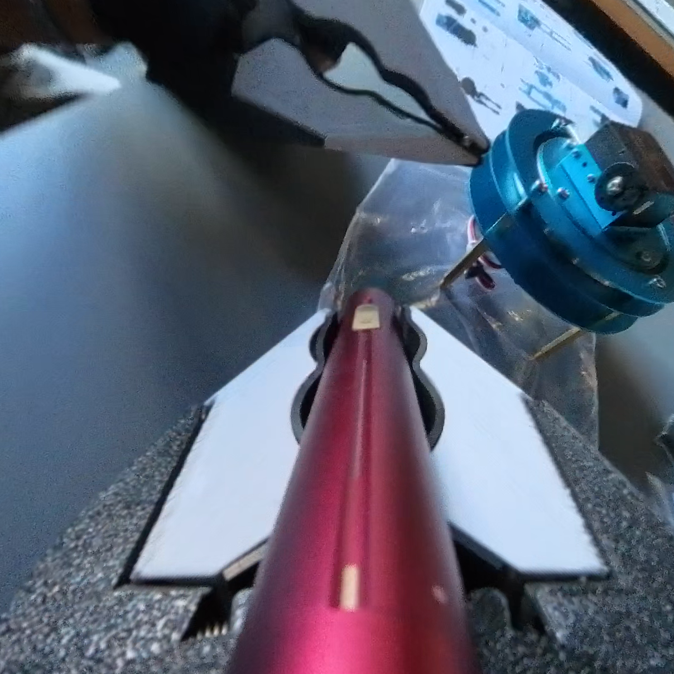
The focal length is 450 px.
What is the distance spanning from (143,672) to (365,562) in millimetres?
27

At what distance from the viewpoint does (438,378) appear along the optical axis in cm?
9.9

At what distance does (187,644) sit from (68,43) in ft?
1.077

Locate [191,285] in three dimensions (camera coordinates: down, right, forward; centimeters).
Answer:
(-2.0, -5.8, 19.0)

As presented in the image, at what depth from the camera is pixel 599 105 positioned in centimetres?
48.7

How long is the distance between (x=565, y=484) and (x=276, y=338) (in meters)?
0.138

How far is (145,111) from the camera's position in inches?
8.98

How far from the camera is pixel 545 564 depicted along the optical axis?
60 mm

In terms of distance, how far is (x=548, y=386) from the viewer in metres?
0.244

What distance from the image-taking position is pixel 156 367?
16.7 cm

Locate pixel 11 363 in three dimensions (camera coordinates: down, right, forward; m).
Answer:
(0.009, -0.101, 0.151)

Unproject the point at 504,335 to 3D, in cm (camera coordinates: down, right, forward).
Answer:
(0.0, 9.7, 25.1)

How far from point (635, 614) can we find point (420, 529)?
0.029m

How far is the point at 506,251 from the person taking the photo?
0.202 meters

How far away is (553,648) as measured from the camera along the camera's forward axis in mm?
47

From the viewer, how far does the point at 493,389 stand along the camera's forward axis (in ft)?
0.309
